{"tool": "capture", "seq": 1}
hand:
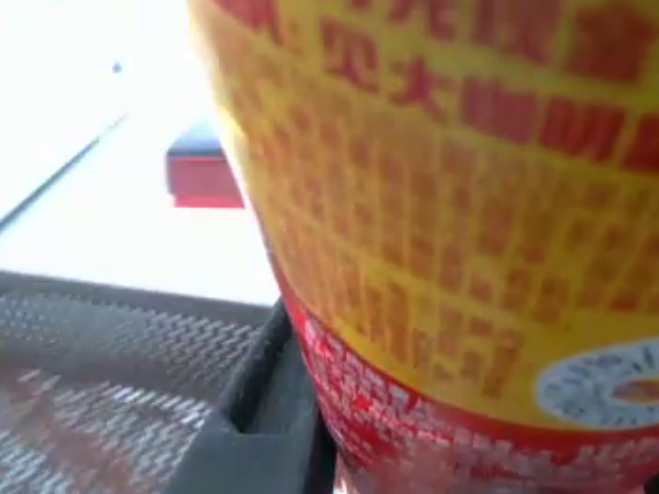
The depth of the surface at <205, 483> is 7.9 cm.
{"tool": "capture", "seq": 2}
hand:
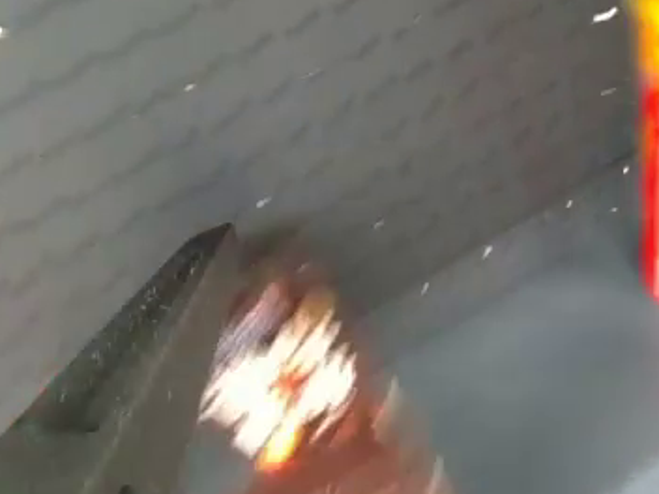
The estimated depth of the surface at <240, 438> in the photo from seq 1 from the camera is 8.4 cm.
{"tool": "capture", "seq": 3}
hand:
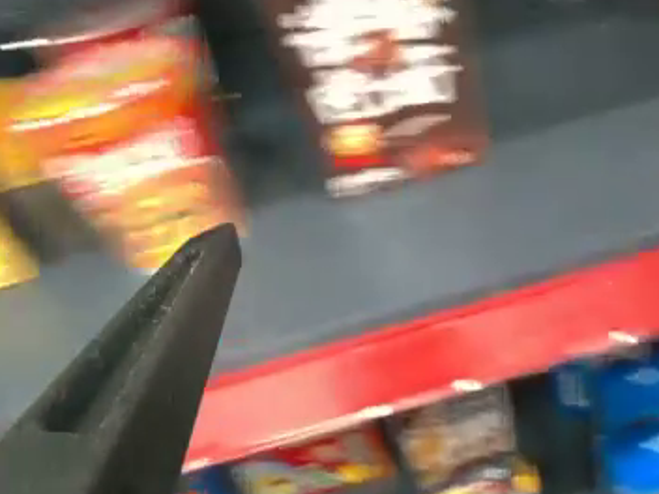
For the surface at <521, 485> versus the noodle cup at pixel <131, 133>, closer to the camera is the noodle cup at pixel <131, 133>.
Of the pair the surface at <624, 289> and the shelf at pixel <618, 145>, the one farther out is the shelf at pixel <618, 145>.
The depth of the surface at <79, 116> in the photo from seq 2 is 25.7 cm.
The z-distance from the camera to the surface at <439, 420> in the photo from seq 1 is 6.1 cm.
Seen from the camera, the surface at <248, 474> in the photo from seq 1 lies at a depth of 8.0 cm.
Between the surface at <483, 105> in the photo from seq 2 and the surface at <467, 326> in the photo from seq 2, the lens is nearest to the surface at <483, 105> in the photo from seq 2.
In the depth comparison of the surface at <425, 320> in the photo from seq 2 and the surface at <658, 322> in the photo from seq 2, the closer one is the surface at <658, 322> in the photo from seq 2.
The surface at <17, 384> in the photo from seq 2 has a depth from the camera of 31.7 cm.
